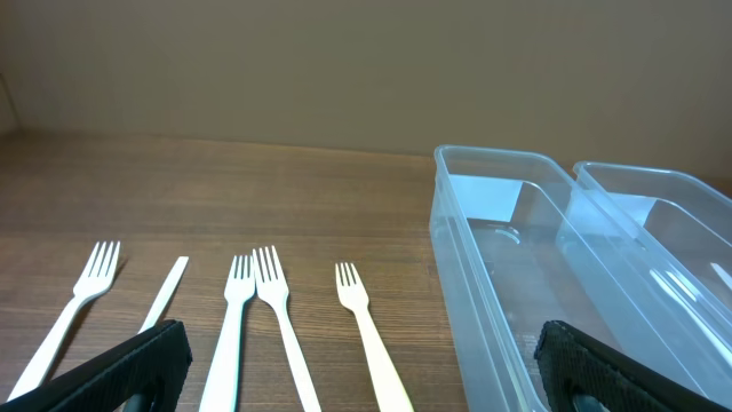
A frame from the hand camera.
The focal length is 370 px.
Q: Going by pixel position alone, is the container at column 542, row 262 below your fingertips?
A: No.
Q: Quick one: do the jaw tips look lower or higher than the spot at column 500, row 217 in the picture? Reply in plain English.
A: The jaw tips are lower in the picture.
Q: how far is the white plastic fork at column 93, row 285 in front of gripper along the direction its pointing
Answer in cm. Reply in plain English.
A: The along-axis distance from the fingertips to the white plastic fork at column 93, row 285 works out to 18.9 centimeters.
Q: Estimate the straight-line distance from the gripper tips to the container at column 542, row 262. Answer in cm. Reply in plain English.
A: Measured at the fingertips, my distance to the container at column 542, row 262 is 36.8 centimeters.
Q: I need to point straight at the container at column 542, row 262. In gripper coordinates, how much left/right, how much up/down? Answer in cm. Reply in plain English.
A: Aligning the claw with the container at column 542, row 262 in the gripper's frame takes 19.4 centimeters right and 16.2 centimeters down.
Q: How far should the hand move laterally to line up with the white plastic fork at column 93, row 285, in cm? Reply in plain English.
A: Lining my fingers up with the white plastic fork at column 93, row 285 takes a sideways move of 24.0 centimeters left.
